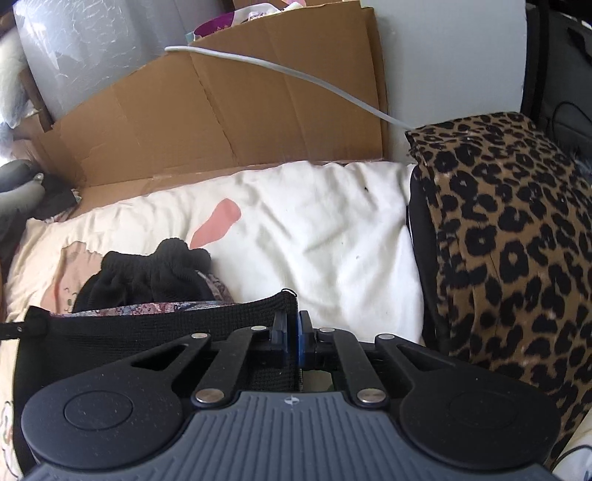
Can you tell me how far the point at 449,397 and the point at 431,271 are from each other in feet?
0.479

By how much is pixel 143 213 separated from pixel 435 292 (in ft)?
1.303

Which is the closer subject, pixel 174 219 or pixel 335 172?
pixel 335 172

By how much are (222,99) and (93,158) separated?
425 mm

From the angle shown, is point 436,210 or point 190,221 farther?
point 190,221

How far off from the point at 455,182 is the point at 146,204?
1.355ft

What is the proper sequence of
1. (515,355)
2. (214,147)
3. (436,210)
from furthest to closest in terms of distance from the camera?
(214,147) > (436,210) > (515,355)

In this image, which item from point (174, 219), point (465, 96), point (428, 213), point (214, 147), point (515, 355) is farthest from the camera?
point (214, 147)

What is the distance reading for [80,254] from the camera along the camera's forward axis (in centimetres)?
35.5

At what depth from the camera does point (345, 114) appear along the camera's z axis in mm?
305

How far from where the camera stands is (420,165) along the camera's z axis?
19.5 cm

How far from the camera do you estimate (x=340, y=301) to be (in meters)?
0.218

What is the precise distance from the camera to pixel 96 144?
470 mm

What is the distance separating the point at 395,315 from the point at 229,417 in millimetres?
169

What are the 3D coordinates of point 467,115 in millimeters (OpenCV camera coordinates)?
(217, -168, 260)

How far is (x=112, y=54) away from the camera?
33.5 cm

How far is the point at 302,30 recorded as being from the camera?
22.4 centimetres

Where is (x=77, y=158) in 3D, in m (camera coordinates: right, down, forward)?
(-0.559, -0.241, 0.522)

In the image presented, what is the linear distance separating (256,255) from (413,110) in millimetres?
254

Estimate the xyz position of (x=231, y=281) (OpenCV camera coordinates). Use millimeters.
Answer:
(-57, 28, 255)

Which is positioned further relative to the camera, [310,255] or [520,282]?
[310,255]

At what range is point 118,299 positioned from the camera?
226mm

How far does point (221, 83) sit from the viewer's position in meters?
0.309
